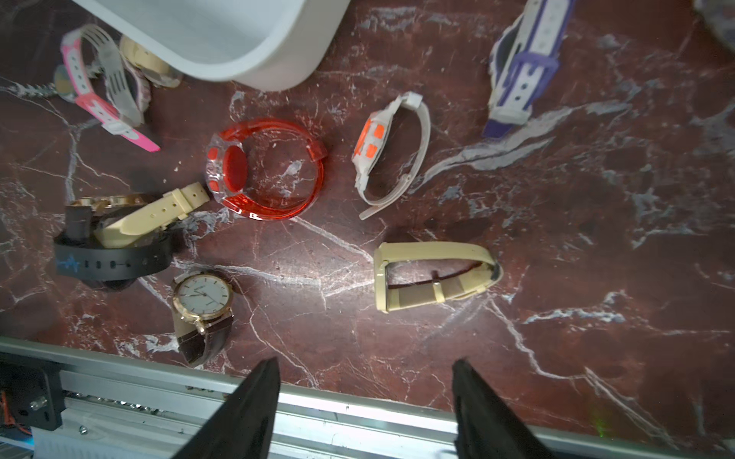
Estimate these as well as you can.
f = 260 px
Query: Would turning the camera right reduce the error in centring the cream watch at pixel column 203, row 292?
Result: No
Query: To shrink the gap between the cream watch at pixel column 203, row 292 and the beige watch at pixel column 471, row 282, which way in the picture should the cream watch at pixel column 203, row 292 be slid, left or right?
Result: Right
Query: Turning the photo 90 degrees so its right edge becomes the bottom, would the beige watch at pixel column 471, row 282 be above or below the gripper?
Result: Below
